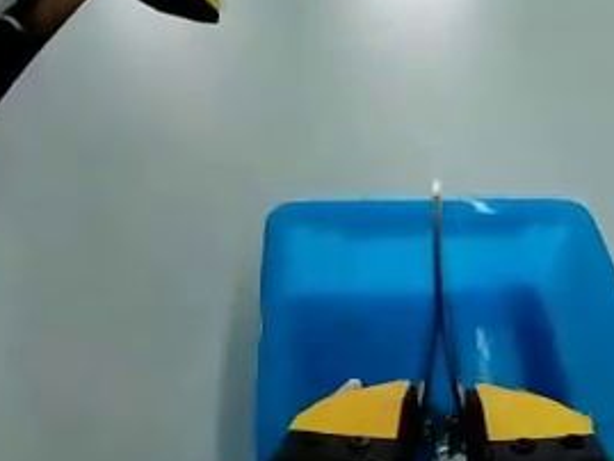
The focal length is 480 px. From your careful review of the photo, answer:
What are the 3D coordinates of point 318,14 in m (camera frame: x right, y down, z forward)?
(0.003, -0.174, 0.368)

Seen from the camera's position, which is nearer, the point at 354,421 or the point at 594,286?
the point at 354,421

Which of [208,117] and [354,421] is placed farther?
[208,117]

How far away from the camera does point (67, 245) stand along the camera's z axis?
0.229 m

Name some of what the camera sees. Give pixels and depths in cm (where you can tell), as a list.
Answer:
- tweezers [437,284]
- container [332,300]: 19.6 cm

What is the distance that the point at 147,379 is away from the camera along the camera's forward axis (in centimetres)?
18.6

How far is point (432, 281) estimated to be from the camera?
0.192 metres

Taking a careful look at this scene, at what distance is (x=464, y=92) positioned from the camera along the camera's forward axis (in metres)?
0.296

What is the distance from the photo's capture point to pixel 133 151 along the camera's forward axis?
10.61 inches

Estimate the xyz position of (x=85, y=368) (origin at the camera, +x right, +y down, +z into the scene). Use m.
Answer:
(-0.099, 0.060, 0.188)

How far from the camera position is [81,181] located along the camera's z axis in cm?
25.7

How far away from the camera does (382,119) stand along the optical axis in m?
0.280

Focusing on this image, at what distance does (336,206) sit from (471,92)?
0.180m

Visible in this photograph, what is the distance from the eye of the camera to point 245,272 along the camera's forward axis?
21.7 cm

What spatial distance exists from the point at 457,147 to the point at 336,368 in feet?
0.488

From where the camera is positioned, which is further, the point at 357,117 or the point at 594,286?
the point at 357,117

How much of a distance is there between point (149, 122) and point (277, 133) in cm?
8.4

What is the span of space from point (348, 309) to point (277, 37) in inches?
9.22
